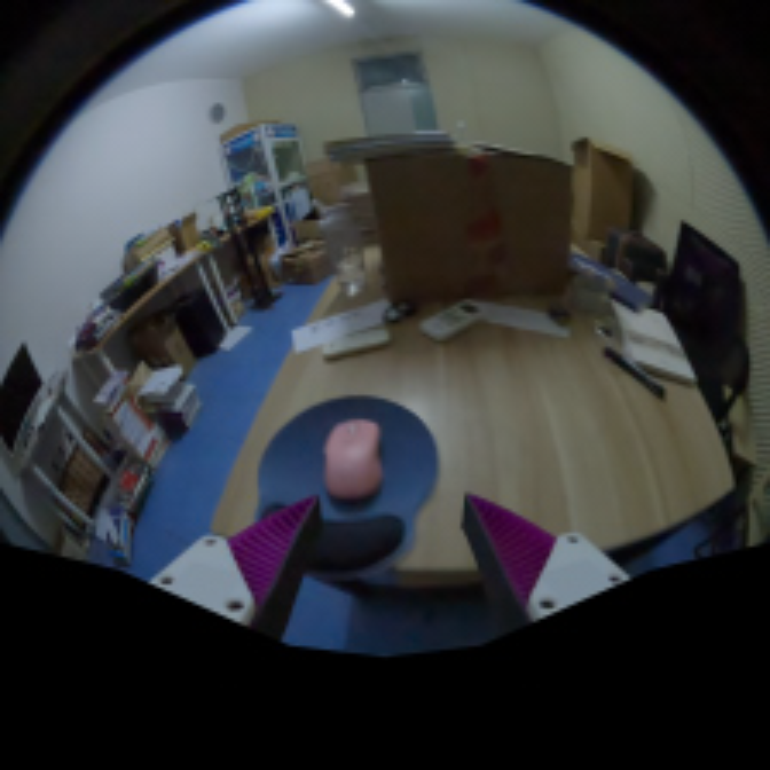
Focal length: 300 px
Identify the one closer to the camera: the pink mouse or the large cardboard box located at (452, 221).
The pink mouse
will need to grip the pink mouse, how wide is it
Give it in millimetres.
56 mm
